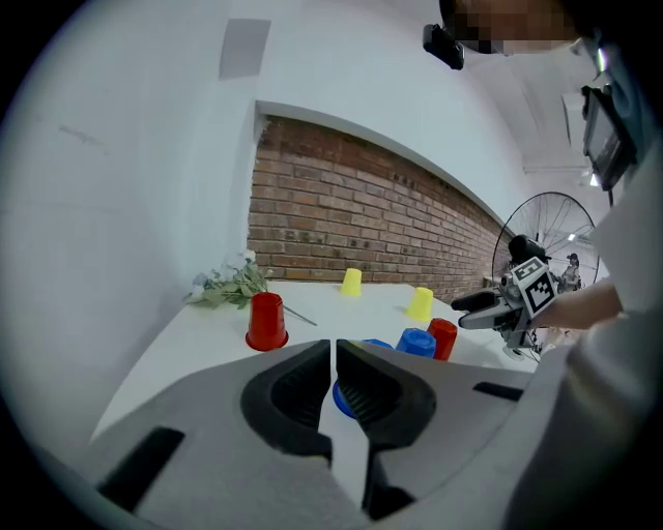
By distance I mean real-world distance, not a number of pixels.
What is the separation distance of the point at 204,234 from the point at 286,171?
43.0cm

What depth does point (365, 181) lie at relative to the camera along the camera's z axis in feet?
2.432

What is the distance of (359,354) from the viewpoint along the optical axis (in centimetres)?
8.2

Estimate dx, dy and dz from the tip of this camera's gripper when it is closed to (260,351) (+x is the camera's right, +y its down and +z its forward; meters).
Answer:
(-0.118, 0.084, 0.104)

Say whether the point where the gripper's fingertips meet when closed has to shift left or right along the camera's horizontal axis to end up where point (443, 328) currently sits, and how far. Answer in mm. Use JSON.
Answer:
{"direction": "right", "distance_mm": 169}

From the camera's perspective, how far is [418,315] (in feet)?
1.262

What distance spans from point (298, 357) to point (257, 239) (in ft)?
2.167

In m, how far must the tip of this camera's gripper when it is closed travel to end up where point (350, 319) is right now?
0.257

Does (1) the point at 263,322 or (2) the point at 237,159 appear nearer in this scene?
(1) the point at 263,322

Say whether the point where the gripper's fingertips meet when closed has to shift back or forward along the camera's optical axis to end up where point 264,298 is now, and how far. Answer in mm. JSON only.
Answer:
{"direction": "forward", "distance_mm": 123}

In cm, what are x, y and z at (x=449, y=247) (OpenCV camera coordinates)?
(94.9, -13.2, 108.0)

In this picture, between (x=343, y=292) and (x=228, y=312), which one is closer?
(x=228, y=312)

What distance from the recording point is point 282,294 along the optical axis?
0.425m

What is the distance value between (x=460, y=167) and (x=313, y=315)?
125.4cm

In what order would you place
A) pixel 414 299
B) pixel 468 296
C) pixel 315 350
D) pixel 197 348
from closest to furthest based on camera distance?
pixel 315 350 < pixel 197 348 < pixel 468 296 < pixel 414 299

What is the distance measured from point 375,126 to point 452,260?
1.169 metres

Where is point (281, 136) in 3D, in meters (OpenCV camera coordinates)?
(-0.223, -0.576, 0.566)

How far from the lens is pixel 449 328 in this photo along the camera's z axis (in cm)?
20.3

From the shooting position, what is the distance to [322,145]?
2.075 feet

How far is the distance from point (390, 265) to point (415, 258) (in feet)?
0.742

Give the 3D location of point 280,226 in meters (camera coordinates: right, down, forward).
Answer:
(-0.226, -0.170, 0.664)

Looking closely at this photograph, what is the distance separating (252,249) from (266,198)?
23.6cm

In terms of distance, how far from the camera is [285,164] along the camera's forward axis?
606 millimetres

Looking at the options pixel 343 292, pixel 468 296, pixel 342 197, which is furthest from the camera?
pixel 342 197

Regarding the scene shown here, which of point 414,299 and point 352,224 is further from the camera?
point 352,224

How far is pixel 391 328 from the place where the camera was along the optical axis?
1.084 feet

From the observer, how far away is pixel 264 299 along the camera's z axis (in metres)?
0.231
